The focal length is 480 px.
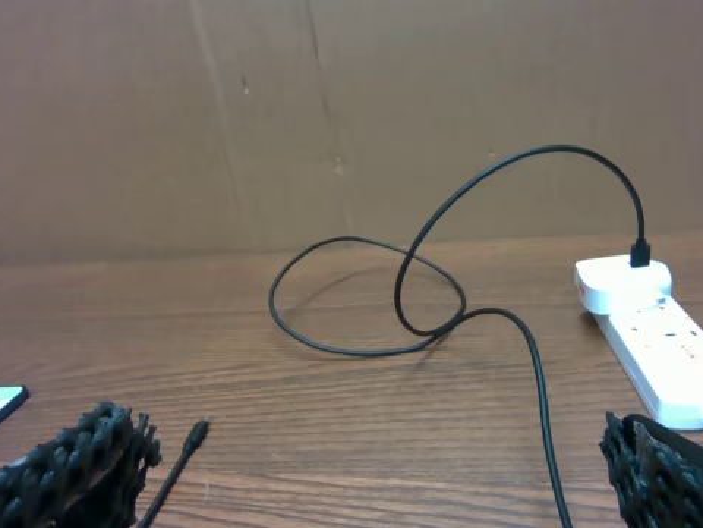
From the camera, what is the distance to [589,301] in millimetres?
387

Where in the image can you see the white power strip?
(675,352)

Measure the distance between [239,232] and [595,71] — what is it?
0.494m

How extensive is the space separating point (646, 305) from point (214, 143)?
0.534m

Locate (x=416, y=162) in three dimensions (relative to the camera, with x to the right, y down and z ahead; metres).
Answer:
(0.081, -0.126, 0.585)

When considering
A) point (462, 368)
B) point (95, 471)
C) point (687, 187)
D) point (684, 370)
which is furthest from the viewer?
point (687, 187)

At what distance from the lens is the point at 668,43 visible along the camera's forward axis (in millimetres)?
471

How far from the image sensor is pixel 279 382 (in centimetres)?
41.5

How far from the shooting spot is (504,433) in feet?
1.049

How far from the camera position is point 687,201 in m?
0.534

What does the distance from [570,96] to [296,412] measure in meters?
0.441

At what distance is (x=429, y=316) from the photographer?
469 mm

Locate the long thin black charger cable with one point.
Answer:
(563, 148)

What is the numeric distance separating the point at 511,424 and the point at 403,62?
40.6 centimetres

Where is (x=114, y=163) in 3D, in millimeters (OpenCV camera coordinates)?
(-331, -141, 690)

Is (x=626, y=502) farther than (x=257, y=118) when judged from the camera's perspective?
No

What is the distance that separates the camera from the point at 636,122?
0.510 m

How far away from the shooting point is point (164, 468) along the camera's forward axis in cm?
34.7

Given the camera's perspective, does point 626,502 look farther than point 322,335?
No
